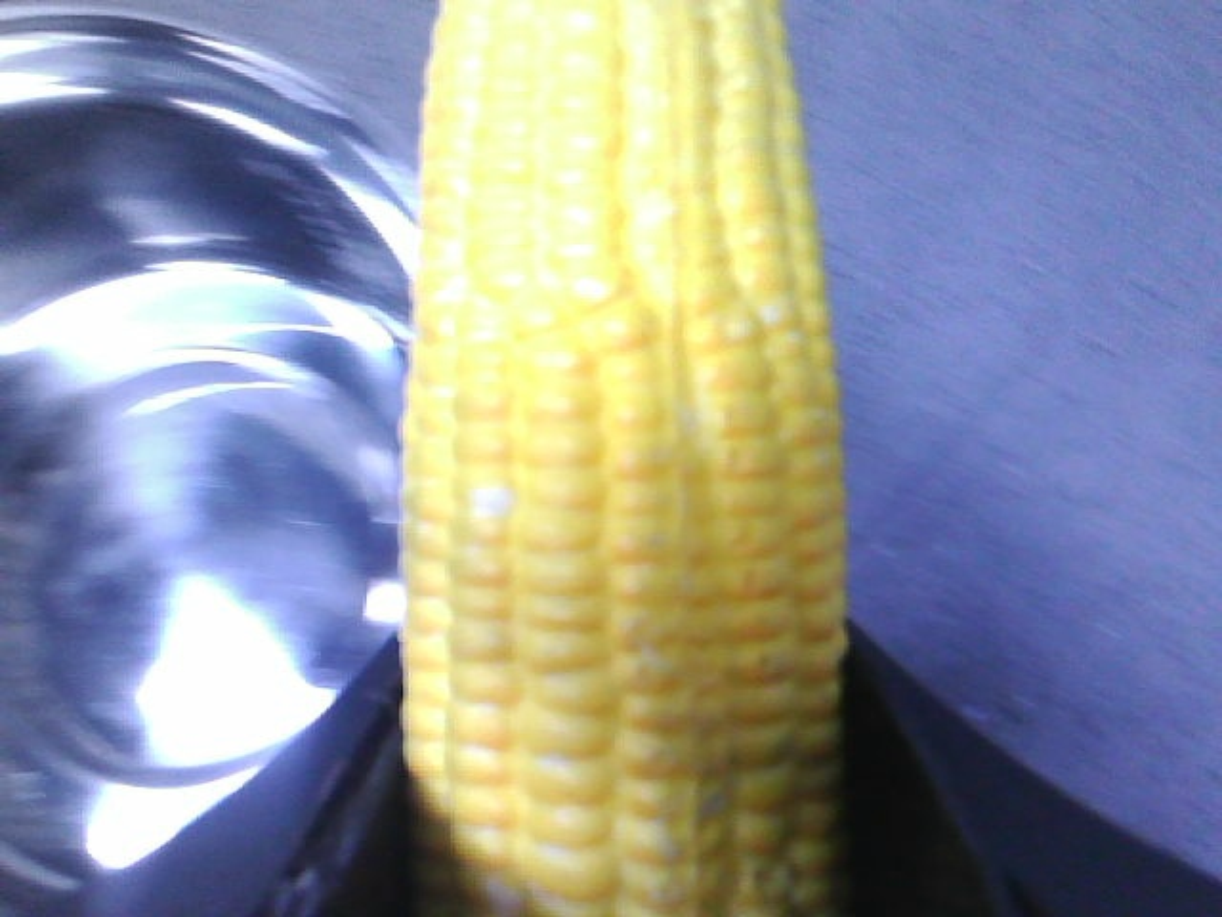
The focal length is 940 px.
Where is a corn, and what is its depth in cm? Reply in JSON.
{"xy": [625, 497], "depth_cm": 7.9}
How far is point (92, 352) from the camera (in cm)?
29.3
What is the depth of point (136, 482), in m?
0.301
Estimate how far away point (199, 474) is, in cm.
30.3
